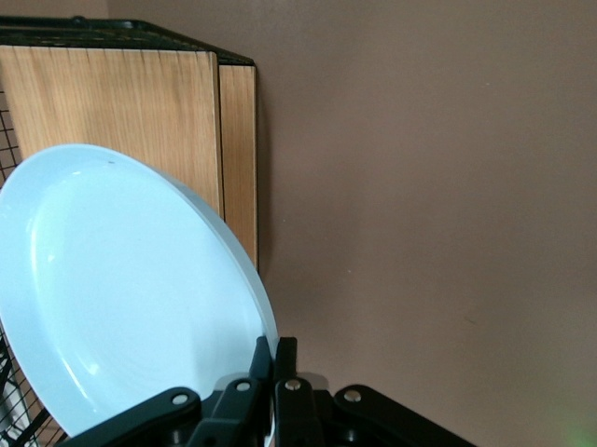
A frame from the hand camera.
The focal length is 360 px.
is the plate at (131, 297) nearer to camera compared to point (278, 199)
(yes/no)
yes
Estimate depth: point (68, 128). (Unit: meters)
0.262
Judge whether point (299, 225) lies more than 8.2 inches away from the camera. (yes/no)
yes
